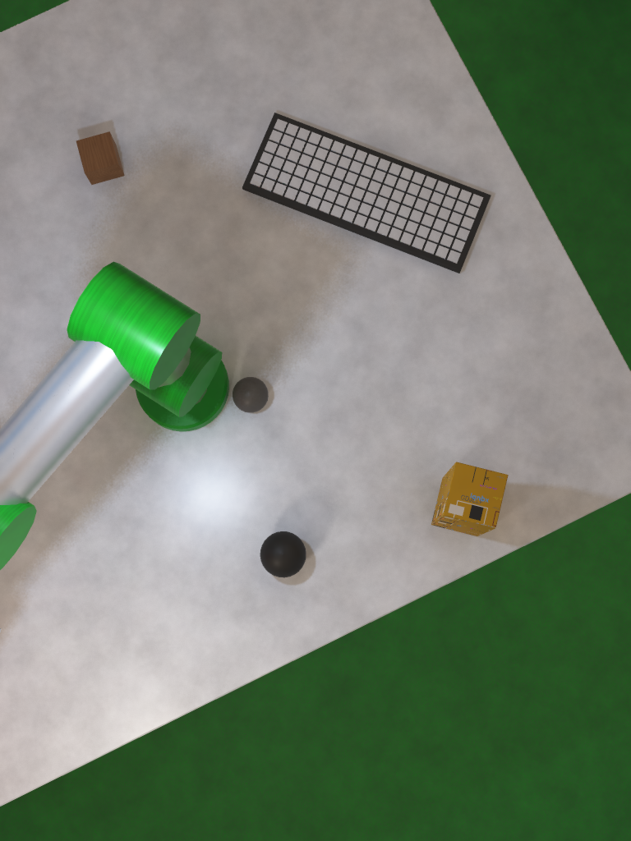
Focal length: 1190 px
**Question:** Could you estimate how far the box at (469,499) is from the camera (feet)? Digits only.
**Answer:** 5.1

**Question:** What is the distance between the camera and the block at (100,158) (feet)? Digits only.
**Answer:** 5.9

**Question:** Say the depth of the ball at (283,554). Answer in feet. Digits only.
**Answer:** 5.5

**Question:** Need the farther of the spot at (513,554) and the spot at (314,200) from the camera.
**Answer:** spot at (513,554)

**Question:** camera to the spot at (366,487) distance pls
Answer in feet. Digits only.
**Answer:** 5.8

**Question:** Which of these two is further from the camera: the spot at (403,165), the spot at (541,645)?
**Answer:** spot at (541,645)

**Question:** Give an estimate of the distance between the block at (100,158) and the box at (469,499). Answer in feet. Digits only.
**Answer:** 2.5

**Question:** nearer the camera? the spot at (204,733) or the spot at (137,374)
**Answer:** spot at (137,374)

